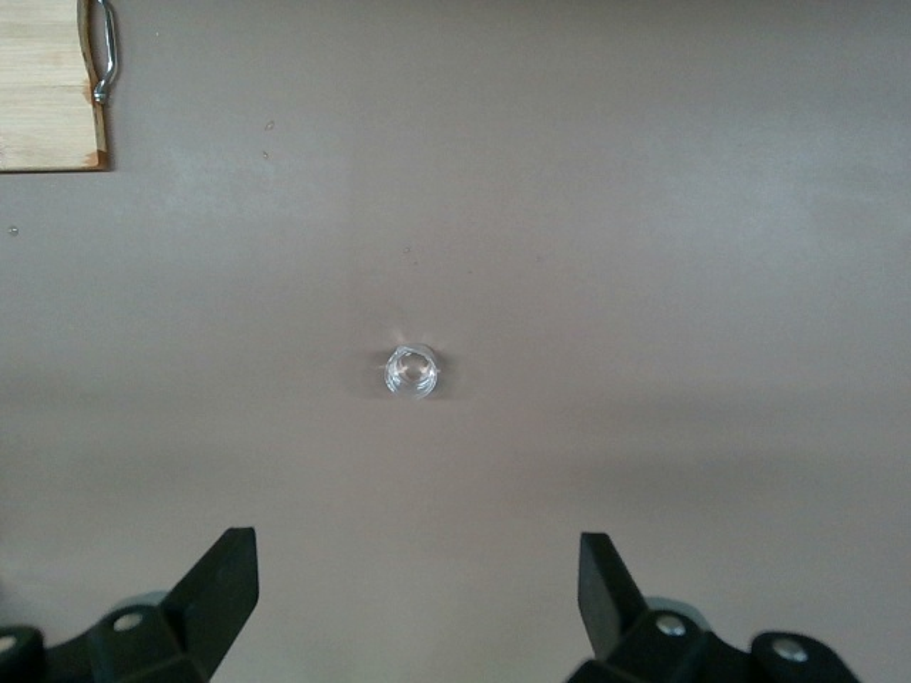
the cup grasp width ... 5.7 cm
